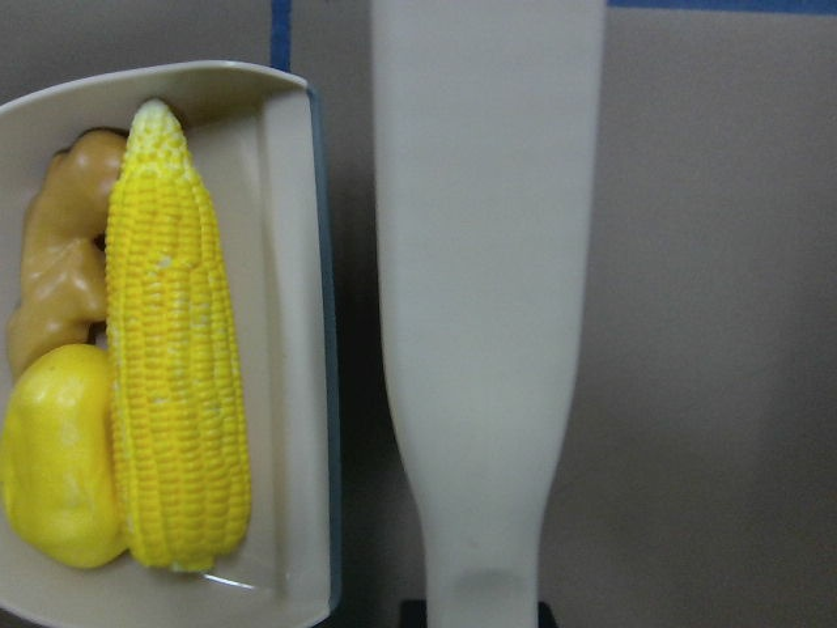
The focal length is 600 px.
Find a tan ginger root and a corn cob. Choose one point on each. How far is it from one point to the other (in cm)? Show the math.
Tan ginger root: at (62, 261), depth ~ 26.1 cm
Corn cob: at (181, 465), depth ~ 24.0 cm
Offset in the image plane ~ 10.2 cm
Depth offset = 26.1 - 24.0 = 2.1 cm
Total distance = sqrt(offset in the image plane**2 + depth offset**2) = sqrt(10.2**2 + 2.1**2) = 10.4 cm
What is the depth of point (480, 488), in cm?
10.9
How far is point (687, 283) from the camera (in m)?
0.289
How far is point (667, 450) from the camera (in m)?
0.304
